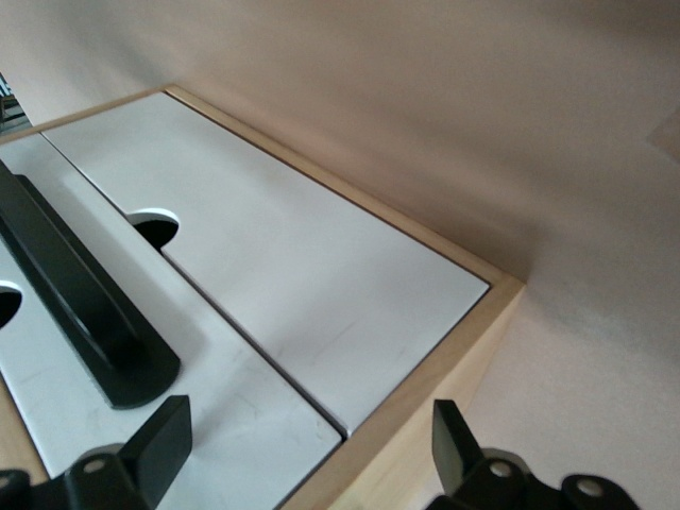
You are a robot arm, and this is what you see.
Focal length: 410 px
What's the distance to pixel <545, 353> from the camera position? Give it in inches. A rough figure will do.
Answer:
About 8 in
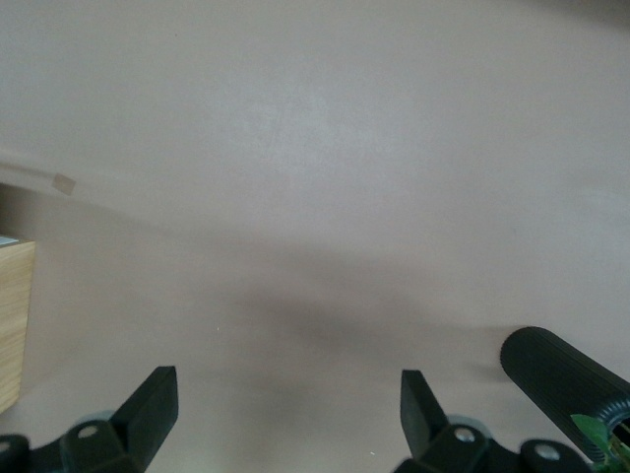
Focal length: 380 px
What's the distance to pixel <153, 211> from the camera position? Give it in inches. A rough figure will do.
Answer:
About 21 in
